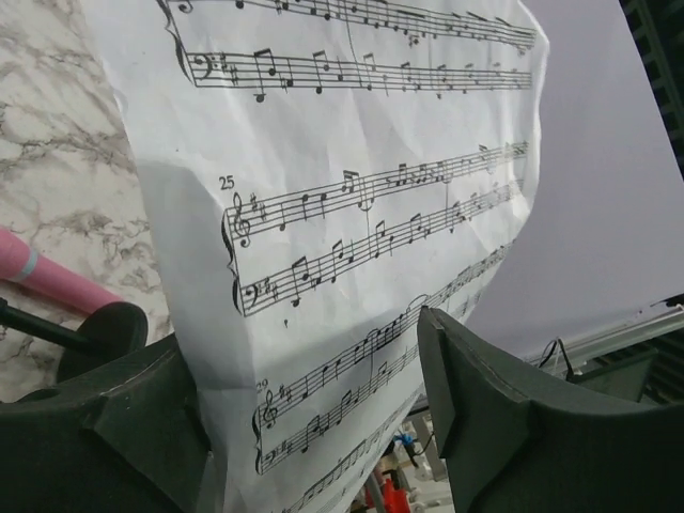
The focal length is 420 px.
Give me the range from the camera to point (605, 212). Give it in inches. Its depth is about 32.2 in.
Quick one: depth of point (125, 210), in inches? I'd estimate 25.7 in.
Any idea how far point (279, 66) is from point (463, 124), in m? Straight line: 0.089 m.
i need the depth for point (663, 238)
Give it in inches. 31.7 in or so.
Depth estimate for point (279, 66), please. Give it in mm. The depth is 104 mm.
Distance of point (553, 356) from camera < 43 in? yes
